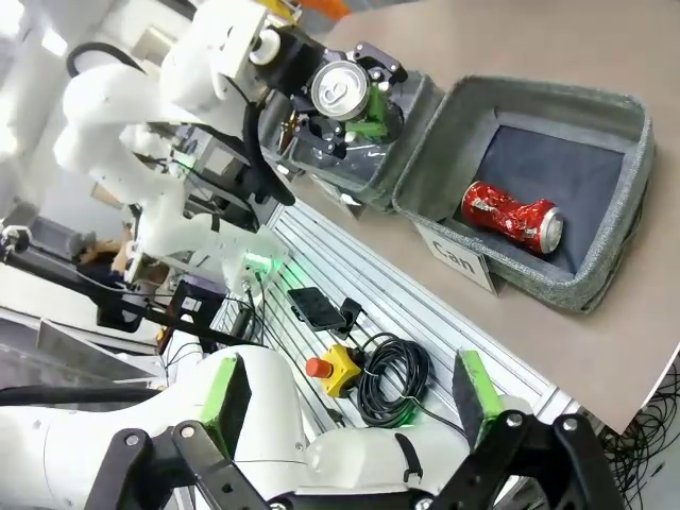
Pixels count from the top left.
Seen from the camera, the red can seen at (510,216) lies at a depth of four hundred one millimetres.
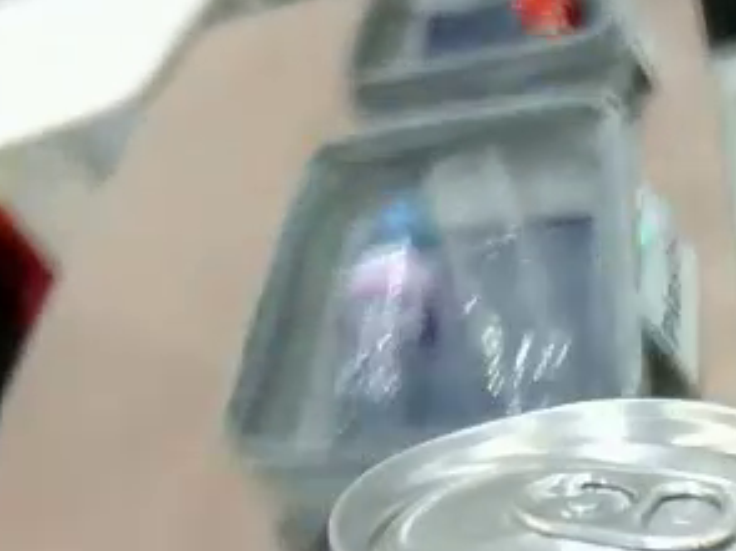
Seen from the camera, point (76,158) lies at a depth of one thousand one hundred twenty-three millimetres.
